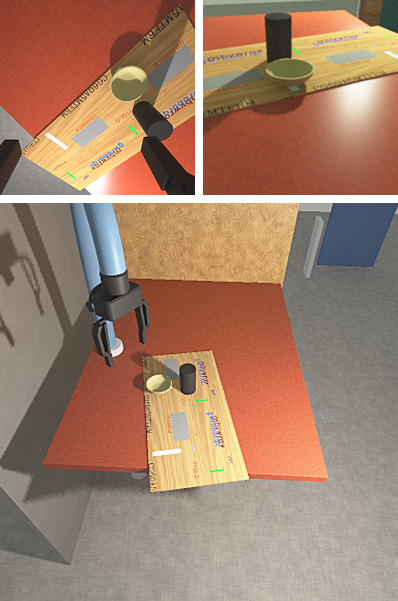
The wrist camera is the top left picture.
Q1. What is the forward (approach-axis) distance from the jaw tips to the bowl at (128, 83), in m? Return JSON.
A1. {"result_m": 0.194}

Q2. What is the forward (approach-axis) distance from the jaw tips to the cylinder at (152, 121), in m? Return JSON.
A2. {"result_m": 0.119}

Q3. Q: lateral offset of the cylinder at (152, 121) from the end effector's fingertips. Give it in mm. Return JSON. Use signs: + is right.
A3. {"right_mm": 132}

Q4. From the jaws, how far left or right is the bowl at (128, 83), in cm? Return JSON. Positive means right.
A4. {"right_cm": 10.5}

